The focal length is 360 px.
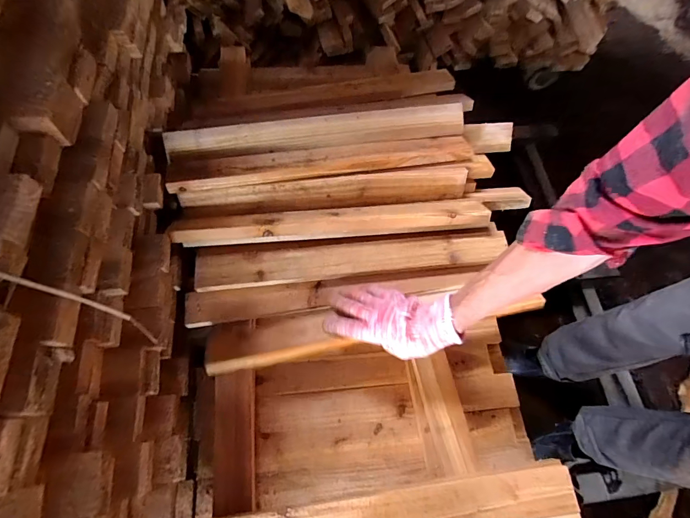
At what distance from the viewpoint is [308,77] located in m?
0.856

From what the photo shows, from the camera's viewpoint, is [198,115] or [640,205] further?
[198,115]

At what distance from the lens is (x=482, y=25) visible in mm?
1013

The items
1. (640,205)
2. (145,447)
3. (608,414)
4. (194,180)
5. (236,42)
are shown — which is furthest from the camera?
(236,42)

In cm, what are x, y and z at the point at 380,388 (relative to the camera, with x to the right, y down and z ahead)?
(5.6, 20.7, 58.0)

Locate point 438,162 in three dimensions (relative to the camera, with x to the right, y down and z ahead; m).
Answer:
(0.161, -0.167, 0.627)

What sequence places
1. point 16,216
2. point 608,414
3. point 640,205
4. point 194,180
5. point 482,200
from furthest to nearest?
point 608,414
point 482,200
point 194,180
point 640,205
point 16,216

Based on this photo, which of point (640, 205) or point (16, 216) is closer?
point (16, 216)

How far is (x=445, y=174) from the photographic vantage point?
24.30 inches

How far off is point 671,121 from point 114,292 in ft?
1.700

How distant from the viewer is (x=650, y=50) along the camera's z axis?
4.898 feet

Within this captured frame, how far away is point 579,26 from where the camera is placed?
3.471ft

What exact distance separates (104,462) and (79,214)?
0.760 ft

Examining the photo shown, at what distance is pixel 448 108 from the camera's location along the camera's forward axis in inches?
25.25

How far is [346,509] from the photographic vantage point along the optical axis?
449mm

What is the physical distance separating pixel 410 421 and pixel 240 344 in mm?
286

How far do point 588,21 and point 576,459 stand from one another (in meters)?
1.165

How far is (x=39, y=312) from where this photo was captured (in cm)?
29.2

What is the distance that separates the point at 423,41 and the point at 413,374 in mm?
947

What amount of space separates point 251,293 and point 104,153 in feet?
0.895

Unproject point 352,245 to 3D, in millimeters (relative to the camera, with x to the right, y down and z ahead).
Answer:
(12, -22, 591)

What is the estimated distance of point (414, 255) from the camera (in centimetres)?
59.4

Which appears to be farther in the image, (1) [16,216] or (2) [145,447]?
(2) [145,447]
